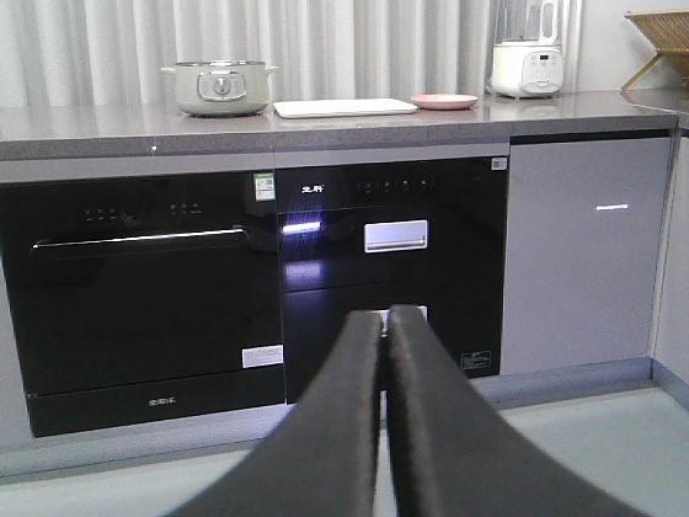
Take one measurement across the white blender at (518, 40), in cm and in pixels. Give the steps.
True span ≈ 22.1 cm
Edge pixels: (495, 40), (560, 40)
Span in pixels = 560 - 495 = 65 px
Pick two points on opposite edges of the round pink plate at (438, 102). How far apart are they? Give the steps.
True span ≈ 18.1 cm
Edge pixels: (412, 102), (476, 102)
Span in pixels = 476 - 412 = 64 px
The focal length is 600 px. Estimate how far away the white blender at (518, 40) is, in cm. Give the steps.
Distance = focal length × true span / span in pixels = 600 × 22.1 / 65 = 204.0 cm
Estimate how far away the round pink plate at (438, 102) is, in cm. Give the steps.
Distance = focal length × true span / span in pixels = 600 × 18.1 / 64 = 169.7 cm
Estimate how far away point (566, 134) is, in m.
1.549
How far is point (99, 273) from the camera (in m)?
1.378
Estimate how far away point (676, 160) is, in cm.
162.7
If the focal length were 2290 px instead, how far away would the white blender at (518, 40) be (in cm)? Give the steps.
Distance = focal length × true span / span in pixels = 2290 × 22.1 / 65 = 778.6 cm
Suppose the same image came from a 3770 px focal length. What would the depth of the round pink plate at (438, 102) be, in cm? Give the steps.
Distance = focal length × true span / span in pixels = 3770 × 18.1 / 64 = 1066.2 cm
